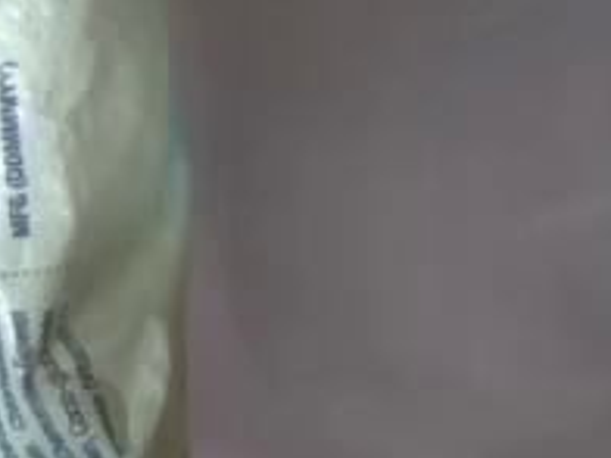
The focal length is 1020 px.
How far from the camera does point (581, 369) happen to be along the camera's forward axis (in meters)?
0.229

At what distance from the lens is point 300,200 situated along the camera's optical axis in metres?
0.223

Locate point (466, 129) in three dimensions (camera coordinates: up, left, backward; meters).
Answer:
(0.020, -0.032, -0.226)

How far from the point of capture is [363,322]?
225mm

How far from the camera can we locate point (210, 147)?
0.221 m

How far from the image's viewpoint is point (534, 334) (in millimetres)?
228

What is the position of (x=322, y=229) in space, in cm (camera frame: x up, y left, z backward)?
(0.0, -0.3, -22.4)

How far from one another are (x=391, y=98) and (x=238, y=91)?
0.032 m

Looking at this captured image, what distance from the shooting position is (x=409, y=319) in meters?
0.226

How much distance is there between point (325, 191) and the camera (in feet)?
0.734

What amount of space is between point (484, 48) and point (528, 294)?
0.052m

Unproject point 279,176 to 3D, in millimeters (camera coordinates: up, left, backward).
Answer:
(11, 7, -223)

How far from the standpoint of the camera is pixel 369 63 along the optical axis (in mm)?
224

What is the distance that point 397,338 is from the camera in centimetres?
22.6
